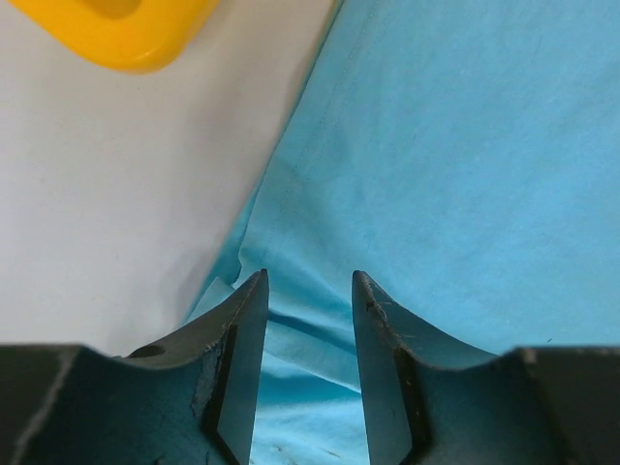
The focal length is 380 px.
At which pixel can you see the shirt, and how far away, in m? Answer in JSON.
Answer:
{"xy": [466, 145], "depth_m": 0.168}

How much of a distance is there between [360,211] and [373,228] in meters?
0.010

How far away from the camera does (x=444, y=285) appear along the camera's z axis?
186 mm

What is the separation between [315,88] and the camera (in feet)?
0.520

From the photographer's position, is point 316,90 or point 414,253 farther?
point 414,253

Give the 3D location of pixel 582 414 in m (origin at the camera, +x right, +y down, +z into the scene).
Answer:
(0.022, 0.014, 0.029)

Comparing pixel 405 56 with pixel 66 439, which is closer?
pixel 66 439

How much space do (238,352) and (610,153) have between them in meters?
0.191

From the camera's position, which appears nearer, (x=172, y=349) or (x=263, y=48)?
(x=172, y=349)

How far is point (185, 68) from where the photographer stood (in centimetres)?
15.5

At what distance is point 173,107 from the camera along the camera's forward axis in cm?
15.9

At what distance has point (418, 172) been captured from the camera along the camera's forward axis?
17.1cm

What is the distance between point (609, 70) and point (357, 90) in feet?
0.368

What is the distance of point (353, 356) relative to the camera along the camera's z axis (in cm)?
18.7

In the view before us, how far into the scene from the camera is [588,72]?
0.161 meters

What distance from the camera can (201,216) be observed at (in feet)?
0.565

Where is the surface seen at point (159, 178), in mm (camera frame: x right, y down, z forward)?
(-65, -24, 167)

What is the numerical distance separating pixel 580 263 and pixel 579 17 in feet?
0.372
